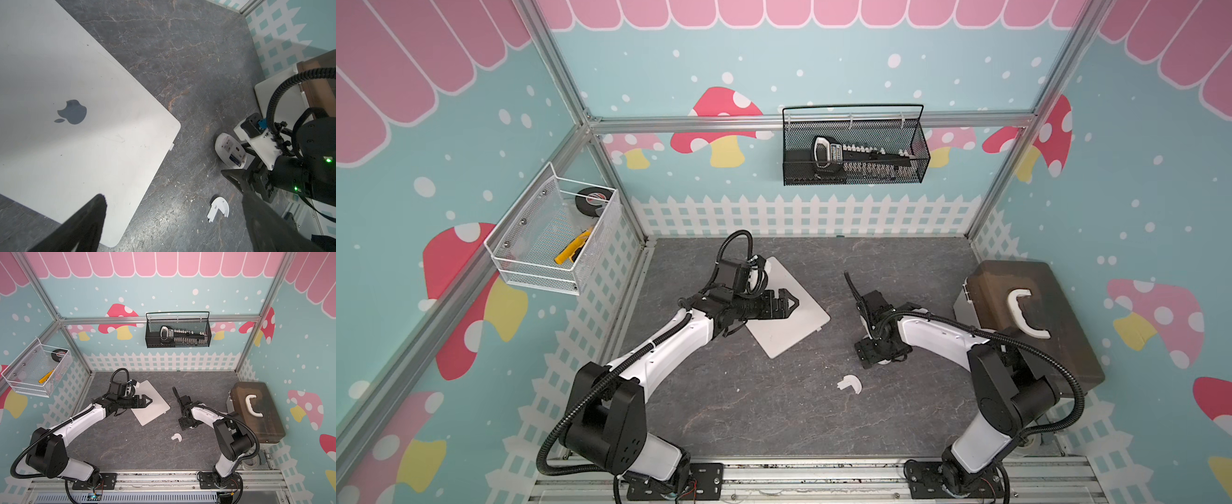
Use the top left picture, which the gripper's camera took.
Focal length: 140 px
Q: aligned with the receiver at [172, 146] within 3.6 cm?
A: No
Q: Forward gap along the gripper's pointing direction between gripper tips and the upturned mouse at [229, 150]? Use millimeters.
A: 218 mm
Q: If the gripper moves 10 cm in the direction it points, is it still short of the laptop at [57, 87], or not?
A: Yes
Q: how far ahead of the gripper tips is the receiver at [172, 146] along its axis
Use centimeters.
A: 17.0 cm
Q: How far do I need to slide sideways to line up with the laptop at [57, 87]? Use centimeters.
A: 16.2 cm to the left
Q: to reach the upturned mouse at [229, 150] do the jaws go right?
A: Yes
